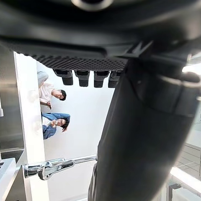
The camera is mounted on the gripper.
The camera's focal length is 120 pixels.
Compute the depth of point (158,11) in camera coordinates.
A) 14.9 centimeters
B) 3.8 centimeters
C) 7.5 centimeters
B)
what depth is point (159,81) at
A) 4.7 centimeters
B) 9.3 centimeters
A)
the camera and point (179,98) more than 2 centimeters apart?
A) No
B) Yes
B)
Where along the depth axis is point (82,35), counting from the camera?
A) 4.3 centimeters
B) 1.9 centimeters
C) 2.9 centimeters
A)
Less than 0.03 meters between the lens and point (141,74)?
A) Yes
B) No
B)
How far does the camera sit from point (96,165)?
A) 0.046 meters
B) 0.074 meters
B)
